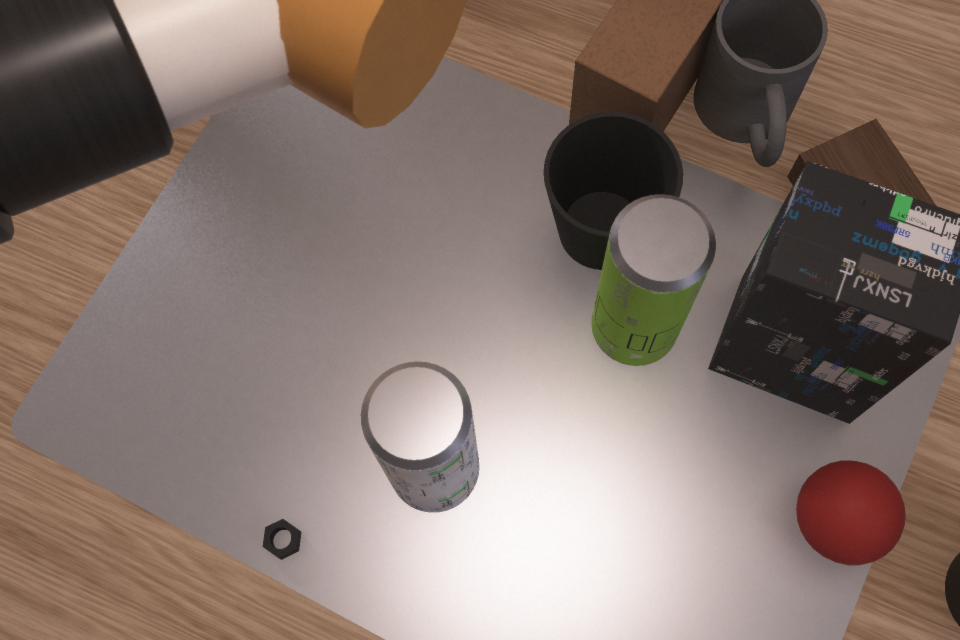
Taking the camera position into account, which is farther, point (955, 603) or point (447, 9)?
point (955, 603)

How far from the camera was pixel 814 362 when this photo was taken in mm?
570

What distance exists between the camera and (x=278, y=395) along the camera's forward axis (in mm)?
648

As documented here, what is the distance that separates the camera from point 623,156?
2.120ft

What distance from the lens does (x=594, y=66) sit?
0.623 metres

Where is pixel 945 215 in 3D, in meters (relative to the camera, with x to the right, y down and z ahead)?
(0.220, -0.049, 0.506)

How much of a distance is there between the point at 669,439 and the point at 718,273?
111 millimetres

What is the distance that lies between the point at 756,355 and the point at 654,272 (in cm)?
10.7

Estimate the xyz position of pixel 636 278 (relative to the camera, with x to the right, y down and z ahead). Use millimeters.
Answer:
(77, -20, 525)

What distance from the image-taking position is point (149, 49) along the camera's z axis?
33.6 centimetres

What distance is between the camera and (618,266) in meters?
0.529

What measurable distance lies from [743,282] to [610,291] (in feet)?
0.364

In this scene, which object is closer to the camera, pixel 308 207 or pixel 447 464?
pixel 447 464

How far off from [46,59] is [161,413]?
0.357m

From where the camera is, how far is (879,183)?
0.649m

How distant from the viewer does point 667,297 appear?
53.2 centimetres

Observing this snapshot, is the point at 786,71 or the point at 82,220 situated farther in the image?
the point at 82,220
